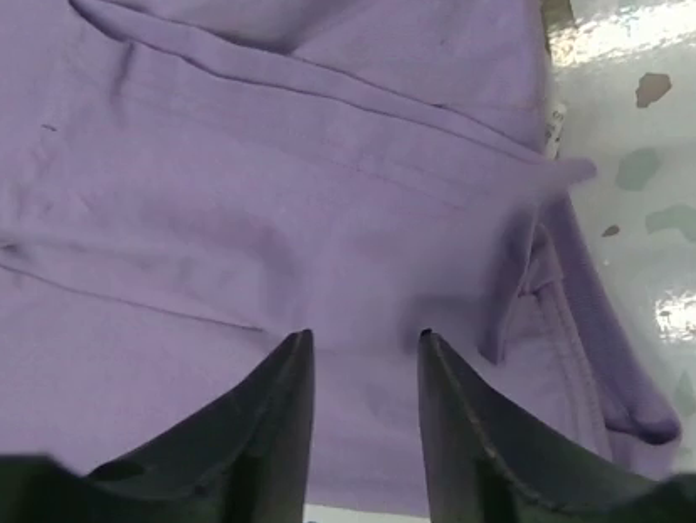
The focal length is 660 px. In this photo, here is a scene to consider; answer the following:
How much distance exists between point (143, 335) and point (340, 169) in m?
0.11

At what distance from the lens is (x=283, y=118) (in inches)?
8.39

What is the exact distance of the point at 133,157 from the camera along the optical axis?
0.770 feet

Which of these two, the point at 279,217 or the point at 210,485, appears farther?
the point at 279,217

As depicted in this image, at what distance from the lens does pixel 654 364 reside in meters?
0.21

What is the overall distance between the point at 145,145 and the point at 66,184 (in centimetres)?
3.9

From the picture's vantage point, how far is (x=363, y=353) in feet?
0.74

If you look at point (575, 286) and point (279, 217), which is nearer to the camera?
point (575, 286)

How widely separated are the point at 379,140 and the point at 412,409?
95 mm

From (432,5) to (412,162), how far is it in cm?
4.6

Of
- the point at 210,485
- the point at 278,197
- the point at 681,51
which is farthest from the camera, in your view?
the point at 278,197

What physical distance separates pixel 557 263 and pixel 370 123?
0.07 m

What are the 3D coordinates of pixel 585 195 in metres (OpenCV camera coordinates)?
(0.074, -0.020, 0.203)

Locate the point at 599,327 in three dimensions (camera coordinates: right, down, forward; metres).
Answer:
(0.079, 0.021, 0.204)

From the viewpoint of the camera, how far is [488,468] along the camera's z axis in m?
0.07

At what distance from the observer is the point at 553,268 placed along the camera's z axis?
0.662 feet

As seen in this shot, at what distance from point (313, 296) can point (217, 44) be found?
86 millimetres

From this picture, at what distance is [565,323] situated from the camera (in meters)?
0.20

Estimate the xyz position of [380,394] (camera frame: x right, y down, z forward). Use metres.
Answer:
(0.012, 0.047, 0.235)

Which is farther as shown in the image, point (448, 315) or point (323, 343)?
point (323, 343)

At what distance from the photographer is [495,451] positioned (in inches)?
3.16

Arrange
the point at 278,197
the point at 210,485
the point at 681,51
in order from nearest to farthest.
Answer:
1. the point at 210,485
2. the point at 681,51
3. the point at 278,197

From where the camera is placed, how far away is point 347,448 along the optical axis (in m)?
0.25
